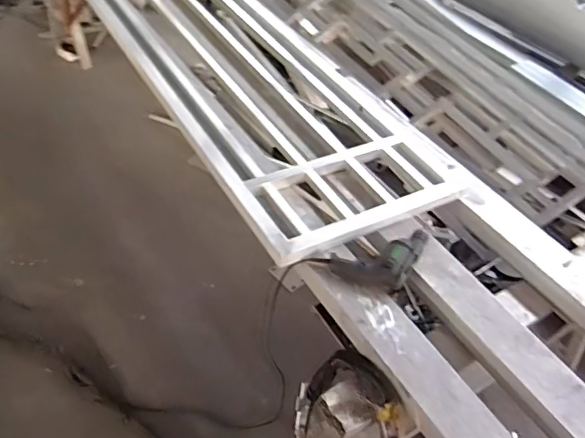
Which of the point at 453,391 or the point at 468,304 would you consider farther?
the point at 468,304

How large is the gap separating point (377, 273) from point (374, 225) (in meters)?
0.159

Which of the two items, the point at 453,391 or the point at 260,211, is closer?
the point at 453,391

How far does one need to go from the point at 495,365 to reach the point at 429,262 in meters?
0.281

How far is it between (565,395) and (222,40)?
5.144 ft

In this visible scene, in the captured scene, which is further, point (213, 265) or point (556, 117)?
point (213, 265)

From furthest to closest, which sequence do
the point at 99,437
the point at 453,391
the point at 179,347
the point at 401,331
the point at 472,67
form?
the point at 472,67, the point at 179,347, the point at 99,437, the point at 401,331, the point at 453,391

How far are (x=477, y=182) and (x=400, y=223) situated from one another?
12.27 inches

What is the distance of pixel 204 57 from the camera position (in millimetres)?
1788

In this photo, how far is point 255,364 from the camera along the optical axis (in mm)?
1655

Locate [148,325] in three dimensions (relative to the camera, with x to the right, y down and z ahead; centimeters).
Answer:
(-51.5, 38.4, 172.8)

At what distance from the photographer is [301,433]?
140.6cm

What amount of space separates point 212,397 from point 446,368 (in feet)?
3.010

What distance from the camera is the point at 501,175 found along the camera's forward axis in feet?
5.663

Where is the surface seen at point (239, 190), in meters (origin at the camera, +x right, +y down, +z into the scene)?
(-0.142, -0.073, 1.313)

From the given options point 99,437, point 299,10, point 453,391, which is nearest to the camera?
point 453,391

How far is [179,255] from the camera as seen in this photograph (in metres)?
1.985

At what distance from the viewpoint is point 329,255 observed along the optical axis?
4.017 feet

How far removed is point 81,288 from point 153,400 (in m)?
0.534

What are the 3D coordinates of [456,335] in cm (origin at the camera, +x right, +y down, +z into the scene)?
(38.1, 27.6, 117.5)

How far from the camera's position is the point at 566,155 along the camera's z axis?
1.635m

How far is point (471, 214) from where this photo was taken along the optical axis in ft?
4.713

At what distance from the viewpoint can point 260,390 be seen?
164.5cm
